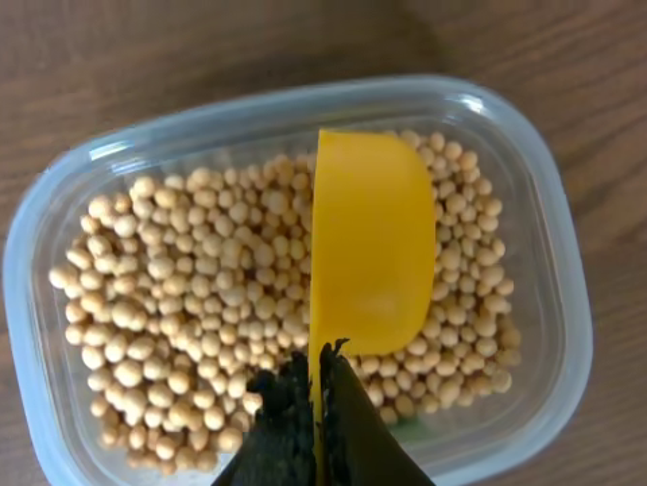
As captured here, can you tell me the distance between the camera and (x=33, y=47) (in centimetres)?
18.5

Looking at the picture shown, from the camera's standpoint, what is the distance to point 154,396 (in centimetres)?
12.9

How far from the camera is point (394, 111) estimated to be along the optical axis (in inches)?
5.22

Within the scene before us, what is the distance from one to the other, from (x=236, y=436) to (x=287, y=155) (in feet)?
0.295

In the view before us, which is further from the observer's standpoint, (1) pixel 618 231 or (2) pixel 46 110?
(1) pixel 618 231

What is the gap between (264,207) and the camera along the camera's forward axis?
0.474ft

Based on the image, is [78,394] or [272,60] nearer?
[78,394]

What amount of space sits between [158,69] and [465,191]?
0.141 meters

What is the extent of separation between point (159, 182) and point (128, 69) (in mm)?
85

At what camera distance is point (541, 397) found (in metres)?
0.131

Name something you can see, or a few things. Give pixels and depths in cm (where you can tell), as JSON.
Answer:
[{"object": "bright yellow scoop", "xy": [372, 250], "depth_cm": 11.2}, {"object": "clear tub", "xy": [51, 270]}]

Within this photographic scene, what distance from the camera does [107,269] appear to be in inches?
5.13

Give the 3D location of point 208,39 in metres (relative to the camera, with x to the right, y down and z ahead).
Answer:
(-0.052, -0.091, 0.192)

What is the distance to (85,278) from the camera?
0.126 meters

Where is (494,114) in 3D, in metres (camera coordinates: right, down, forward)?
(0.051, -0.038, 0.132)

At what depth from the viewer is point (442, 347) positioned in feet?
0.494

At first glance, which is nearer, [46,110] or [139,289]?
[139,289]

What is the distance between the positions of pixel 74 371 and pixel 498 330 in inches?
5.15
